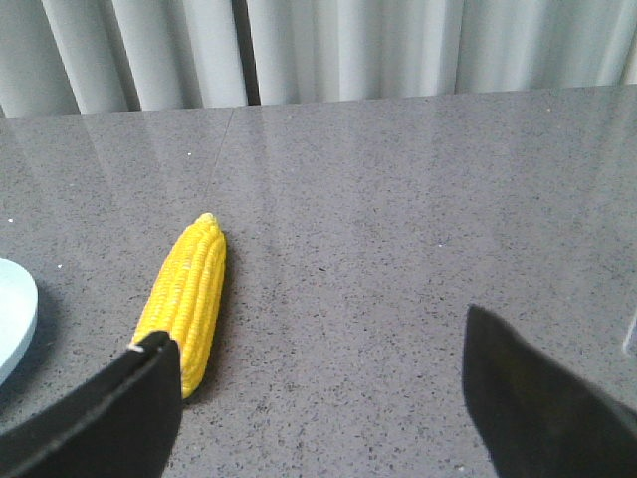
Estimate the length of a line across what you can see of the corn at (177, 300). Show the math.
Physical size ≈ 4.7 cm
Edges: (151, 293), (217, 311)
Size in pixels = sqrt((217 - 151)^2 + (311 - 293)^2) = 68 px
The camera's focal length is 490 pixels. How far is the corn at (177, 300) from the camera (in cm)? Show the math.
Distance from the camera = focal length * physical size / size in pixels = 490 * 4.7 / 68 = 33.9 cm
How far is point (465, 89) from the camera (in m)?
0.709
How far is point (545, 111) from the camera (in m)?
0.630
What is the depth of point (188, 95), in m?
0.720
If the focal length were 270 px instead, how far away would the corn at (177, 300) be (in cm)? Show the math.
Distance from the camera = focal length * physical size / size in pixels = 270 * 4.7 / 68 = 18.7 cm
